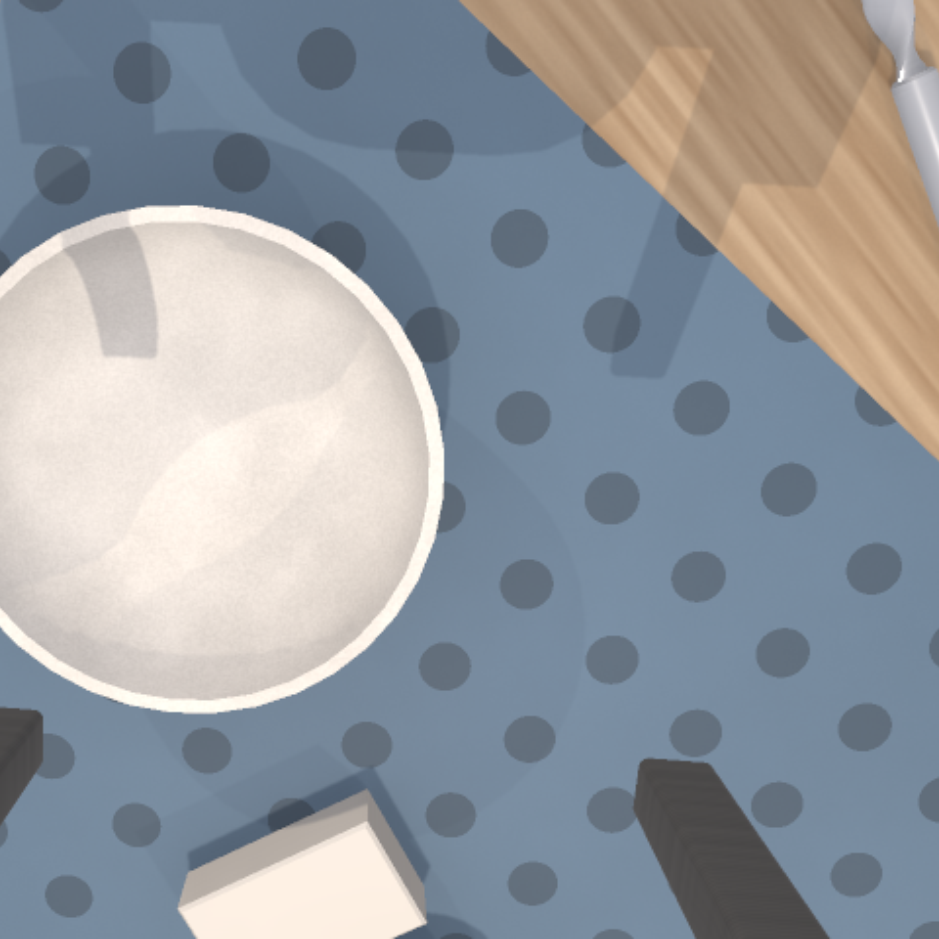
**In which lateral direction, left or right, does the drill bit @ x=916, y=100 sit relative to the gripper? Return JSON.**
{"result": "right"}

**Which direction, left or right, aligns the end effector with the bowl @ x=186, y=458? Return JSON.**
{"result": "left"}

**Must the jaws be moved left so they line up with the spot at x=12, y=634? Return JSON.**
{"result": true}

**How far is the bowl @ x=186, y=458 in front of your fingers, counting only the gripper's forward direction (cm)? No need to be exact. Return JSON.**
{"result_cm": 9}

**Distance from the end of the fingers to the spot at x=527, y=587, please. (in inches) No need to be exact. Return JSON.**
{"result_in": 4}

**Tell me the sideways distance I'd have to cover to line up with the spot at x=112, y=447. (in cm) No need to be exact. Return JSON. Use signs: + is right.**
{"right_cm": -5}

